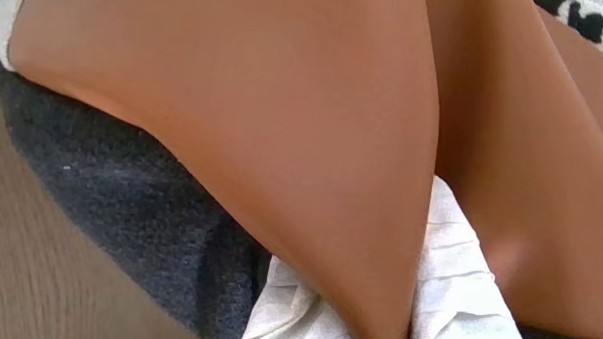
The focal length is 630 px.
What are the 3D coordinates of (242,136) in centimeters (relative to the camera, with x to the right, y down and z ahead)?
(-1.0, -0.5, 10.4)

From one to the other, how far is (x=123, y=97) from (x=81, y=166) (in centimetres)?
1.9

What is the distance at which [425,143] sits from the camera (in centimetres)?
10.4

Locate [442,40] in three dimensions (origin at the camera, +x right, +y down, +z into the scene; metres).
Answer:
(0.026, -0.024, 0.119)

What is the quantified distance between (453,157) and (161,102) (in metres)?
0.056

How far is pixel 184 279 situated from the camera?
12.6 centimetres

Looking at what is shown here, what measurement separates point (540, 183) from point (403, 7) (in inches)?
1.64

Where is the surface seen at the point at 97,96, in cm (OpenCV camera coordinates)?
(-3.8, -1.4, 11.9)

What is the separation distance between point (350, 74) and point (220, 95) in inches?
0.88

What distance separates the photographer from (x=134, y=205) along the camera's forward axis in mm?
123

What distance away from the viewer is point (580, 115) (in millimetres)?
117

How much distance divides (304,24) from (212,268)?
0.049 meters

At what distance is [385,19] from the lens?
0.351 feet

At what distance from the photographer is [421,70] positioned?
10.7 cm

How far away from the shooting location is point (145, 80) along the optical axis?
11.5 cm

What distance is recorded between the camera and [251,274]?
0.120m

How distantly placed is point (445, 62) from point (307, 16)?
2.8 centimetres

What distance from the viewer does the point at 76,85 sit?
0.122 metres
